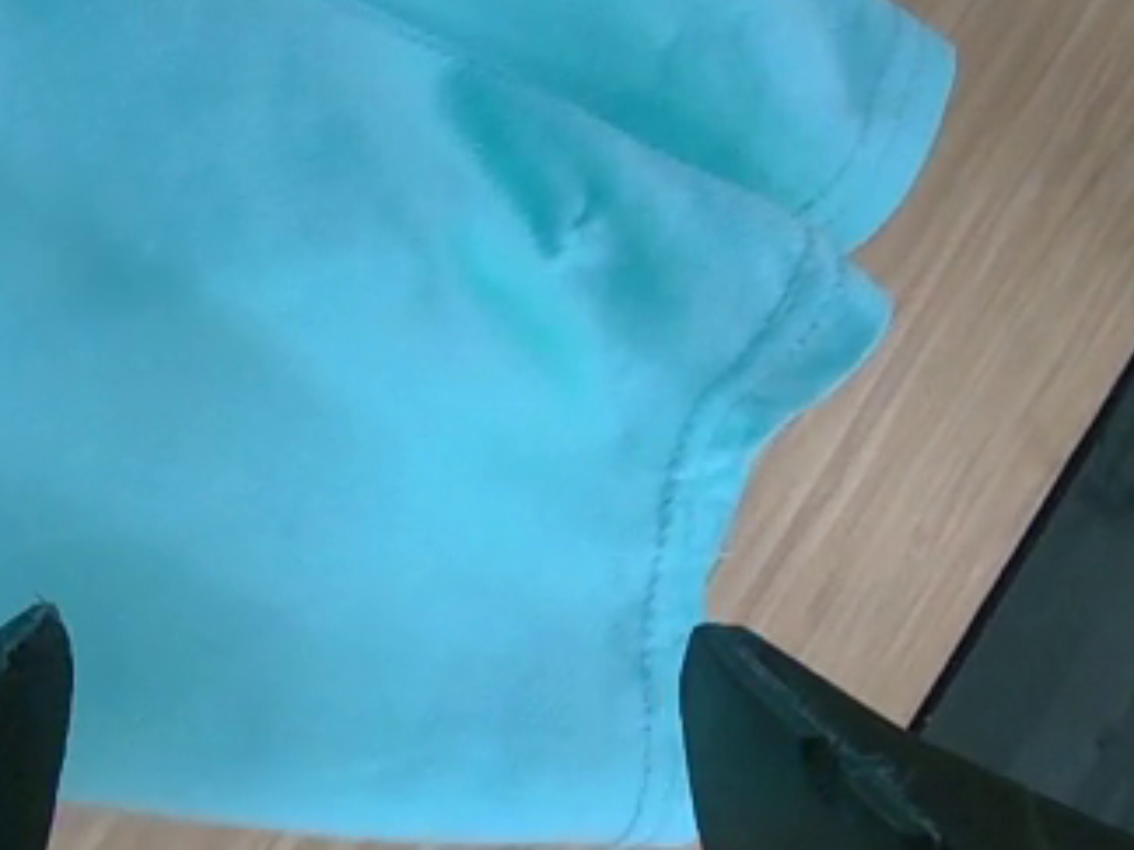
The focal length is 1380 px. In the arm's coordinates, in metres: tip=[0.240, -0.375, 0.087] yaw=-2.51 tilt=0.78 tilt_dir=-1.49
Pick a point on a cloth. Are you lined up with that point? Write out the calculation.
Cloth: at (152, 131)
Going straight down, the gripper lands at: (168, 493)
Error right in the image ~ -0.001 m
Error up in the image ~ 0.054 m
Image right, in the arm's axes = (cos(yaw), sin(yaw)) = (cos(-2.51), sin(-2.51)) = (-0.807, -0.590)
Image up, in the arm's axes = (-sin(yaw), cos(yaw)) = (0.590, -0.807)
Move = error right * image right + error up * image up = -0.001 * (-0.807, -0.590) + 0.054 * (0.590, -0.807) = (0.033, -0.043) m
Target = tip + move = (0.240, -0.375) + (0.033, -0.043) = (0.273, -0.418) m
Length of the move = sqrt(0.033**2 + (-0.043)**2) = 0.054 m
Lined up (within 0.02 m)? 0.054 >= 0.02, so no
